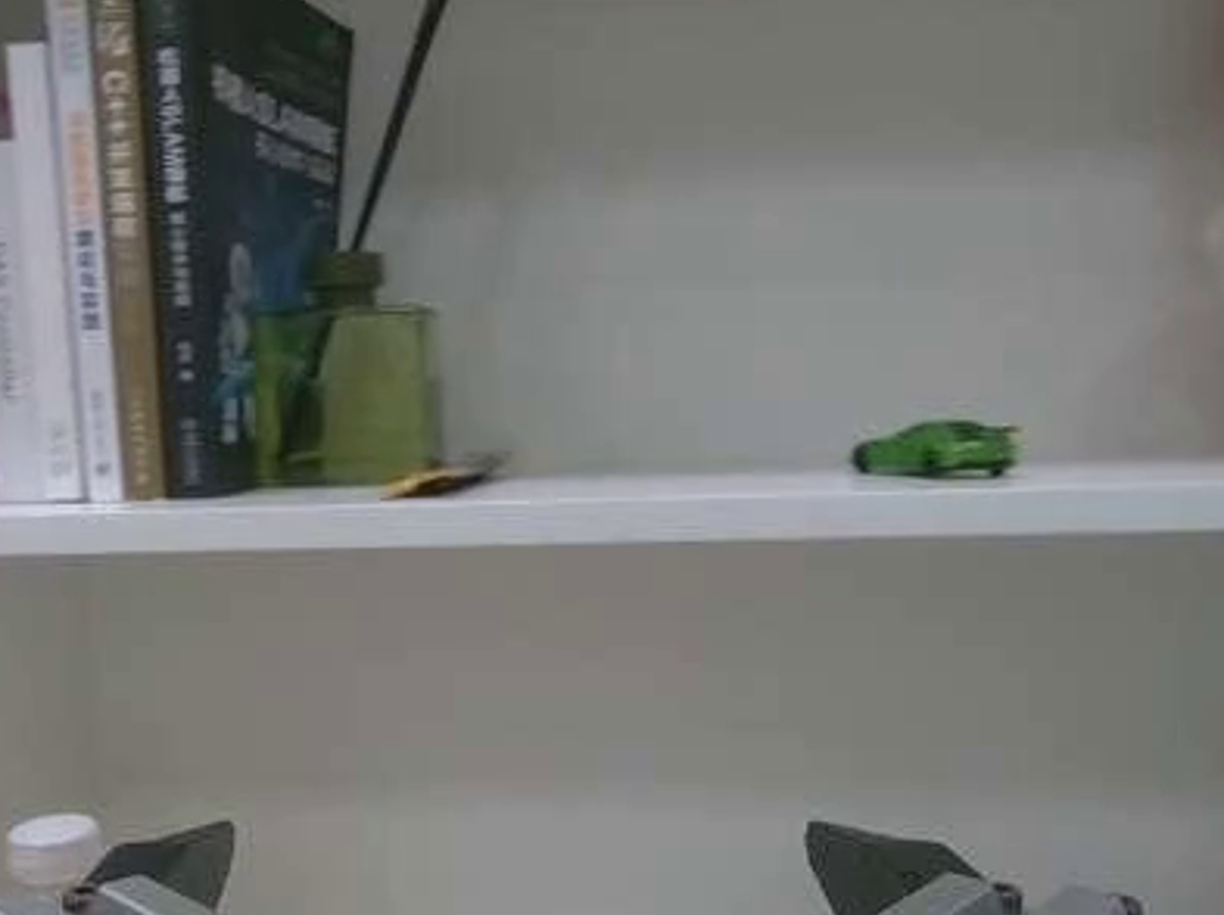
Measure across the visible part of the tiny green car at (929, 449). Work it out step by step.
Real size ~ 7.4 cm
Edge pixels: (854, 449), (1016, 449)
Size in pixels = 1016 - 854 = 162 px
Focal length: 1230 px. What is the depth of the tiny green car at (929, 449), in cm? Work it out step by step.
Distance from the camera = focal length * real size / size in pixels = 1230 * 7.4 / 162 = 56.2 cm
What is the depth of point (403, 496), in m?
0.531
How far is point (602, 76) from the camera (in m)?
0.688
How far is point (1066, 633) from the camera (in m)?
0.699
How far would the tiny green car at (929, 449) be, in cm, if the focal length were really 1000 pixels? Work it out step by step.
Distance from the camera = focal length * real size / size in pixels = 1000 * 7.4 / 162 = 45.7 cm
